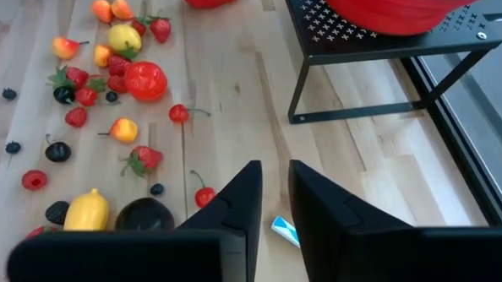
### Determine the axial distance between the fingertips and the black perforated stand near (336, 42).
Around 19.0 centimetres to go.

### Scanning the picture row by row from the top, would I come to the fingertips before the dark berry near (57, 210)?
Yes.

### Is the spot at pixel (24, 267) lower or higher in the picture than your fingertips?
In the picture, the spot at pixel (24, 267) appears lower than the fingertips.

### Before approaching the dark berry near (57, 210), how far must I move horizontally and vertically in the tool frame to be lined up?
You'd move 22.1 centimetres left and 12.9 centimetres down.

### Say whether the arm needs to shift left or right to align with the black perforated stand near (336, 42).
Right for the black perforated stand near (336, 42).

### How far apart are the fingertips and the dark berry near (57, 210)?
29.5 centimetres from the fingertips.

